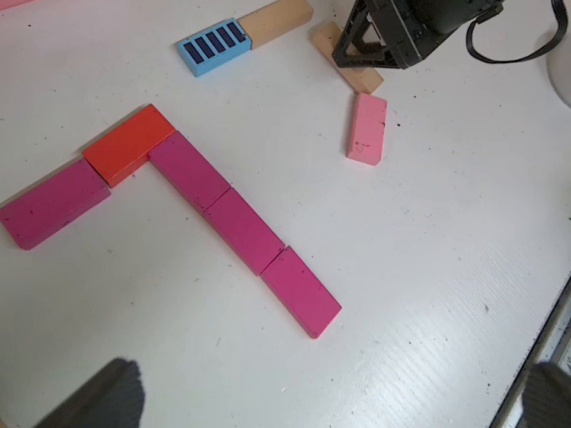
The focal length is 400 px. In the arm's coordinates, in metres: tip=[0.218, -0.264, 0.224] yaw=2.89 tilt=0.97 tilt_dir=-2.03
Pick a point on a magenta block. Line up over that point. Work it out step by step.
Magenta block: at (73, 190)
Where the gripper would land: (247, 375)
Offset right in the image ≈ -0.129 m
Offset up in the image ≈ 0.106 m
Image right, in the arm's axes = (cos(yaw), sin(yaw)) = (cos(2.89), sin(2.89)) = (-0.969, 0.249)
Image up, in the arm's axes = (-sin(yaw), cos(yaw)) = (-0.249, -0.969)
Move = offset right × image right + offset up × image up = -0.129 × (-0.969, 0.249) + 0.106 × (-0.249, -0.969) = (0.099, -0.135) m
Target = tip + move = (0.218, -0.264) + (0.099, -0.135) = (0.317, -0.399) m
Length of the move = √(0.099² + (-0.135)²) = 0.167 m
Lined up before the move (within 0.02 m)? 0.167 ≥ 0.02, so no
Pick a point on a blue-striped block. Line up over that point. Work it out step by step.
Blue-striped block: at (216, 44)
Where the gripper would land: (247, 375)
Offset right in the image ≈ -0.052 m
Offset up in the image ≈ 0.242 m
Image right, in the arm's axes = (cos(yaw), sin(yaw)) = (cos(2.89), sin(2.89)) = (-0.969, 0.249)
Image up, in the arm's axes = (-sin(yaw), cos(yaw)) = (-0.249, -0.969)
Move = offset right × image right + offset up × image up = -0.052 × (-0.969, 0.249) + 0.242 × (-0.249, -0.969) = (-0.010, -0.247) m
Target = tip + move = (0.218, -0.264) + (-0.010, -0.247) = (0.208, -0.511) m
Length of the move = √((-0.010)² + (-0.247)²) = 0.247 m
Lined up before the move (within 0.02 m)? 0.247 ≥ 0.02, so no
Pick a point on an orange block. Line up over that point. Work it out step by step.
Orange block: at (117, 155)
Where the gripper would land: (247, 375)
Offset right in the image ≈ -0.107 m
Offset up in the image ≈ 0.134 m
Image right, in the arm's axes = (cos(yaw), sin(yaw)) = (cos(2.89), sin(2.89)) = (-0.969, 0.249)
Image up, in the arm's axes = (-sin(yaw), cos(yaw)) = (-0.249, -0.969)
Move = offset right × image right + offset up × image up = -0.107 × (-0.969, 0.249) + 0.134 × (-0.249, -0.969) = (0.070, -0.156) m
Target = tip + move = (0.218, -0.264) + (0.070, -0.156) = (0.288, -0.420) m
Length of the move = √(0.070² + (-0.156)²) = 0.171 m
Lined up before the move (within 0.02 m)? 0.171 ≥ 0.02, so no
